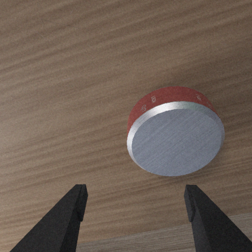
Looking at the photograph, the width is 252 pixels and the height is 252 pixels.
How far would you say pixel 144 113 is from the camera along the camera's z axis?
6.82 inches

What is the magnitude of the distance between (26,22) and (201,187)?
25.3 centimetres

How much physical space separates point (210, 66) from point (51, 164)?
0.196m

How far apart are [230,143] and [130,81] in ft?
0.423

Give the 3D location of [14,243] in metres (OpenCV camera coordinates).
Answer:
(-0.182, 0.191, 0.366)

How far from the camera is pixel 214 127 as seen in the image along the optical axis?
175mm

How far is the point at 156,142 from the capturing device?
186 millimetres

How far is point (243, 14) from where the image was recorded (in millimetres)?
157

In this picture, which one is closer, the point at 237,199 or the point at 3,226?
the point at 237,199

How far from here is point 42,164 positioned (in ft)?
0.837

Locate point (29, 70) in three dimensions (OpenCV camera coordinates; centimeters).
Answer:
(-8.0, -4.7, 18.7)

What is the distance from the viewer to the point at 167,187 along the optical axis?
0.276 m

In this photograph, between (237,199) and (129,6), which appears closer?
(129,6)

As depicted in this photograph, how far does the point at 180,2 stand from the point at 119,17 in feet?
0.147

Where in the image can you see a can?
(174, 131)

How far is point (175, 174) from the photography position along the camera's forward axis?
0.209 meters

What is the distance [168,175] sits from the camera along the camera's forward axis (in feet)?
0.689
